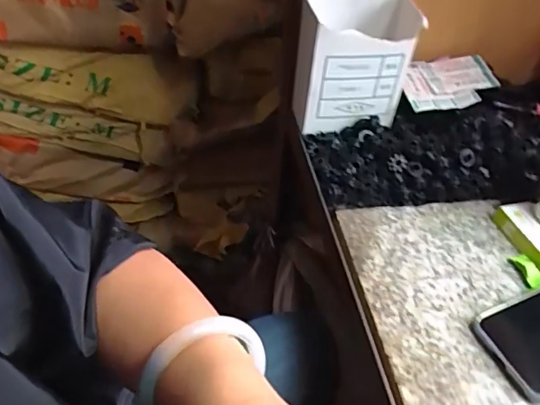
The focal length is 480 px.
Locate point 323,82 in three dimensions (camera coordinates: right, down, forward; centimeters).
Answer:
(6.0, -13.5, 54.7)

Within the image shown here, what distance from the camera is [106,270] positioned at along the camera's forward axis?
0.915 ft

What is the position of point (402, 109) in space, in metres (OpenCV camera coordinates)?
(0.163, -0.114, 0.595)

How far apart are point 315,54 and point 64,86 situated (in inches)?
28.52

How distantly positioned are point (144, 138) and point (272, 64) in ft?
1.14

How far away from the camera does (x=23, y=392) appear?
0.734ft

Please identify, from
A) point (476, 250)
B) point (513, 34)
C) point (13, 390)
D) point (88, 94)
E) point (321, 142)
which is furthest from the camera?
point (88, 94)

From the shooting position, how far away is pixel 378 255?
44.5cm

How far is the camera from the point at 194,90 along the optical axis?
3.506 ft

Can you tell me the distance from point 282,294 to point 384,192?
1.449ft

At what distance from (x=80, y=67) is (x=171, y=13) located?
0.25m

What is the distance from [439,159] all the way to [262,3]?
622 millimetres

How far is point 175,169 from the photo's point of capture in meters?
1.30

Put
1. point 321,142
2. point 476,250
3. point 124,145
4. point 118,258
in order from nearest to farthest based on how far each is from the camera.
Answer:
point 118,258 → point 476,250 → point 321,142 → point 124,145

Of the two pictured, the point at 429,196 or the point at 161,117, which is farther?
the point at 161,117

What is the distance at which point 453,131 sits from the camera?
565 millimetres

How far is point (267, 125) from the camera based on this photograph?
1.06 m

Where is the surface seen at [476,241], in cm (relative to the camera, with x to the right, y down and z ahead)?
(20.0, 3.8, 46.8)

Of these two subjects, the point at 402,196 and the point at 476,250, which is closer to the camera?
the point at 476,250

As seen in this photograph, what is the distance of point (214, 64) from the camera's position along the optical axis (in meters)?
1.01

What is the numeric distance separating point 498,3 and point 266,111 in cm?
58.0

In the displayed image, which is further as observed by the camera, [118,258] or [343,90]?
[343,90]

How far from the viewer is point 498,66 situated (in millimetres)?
864
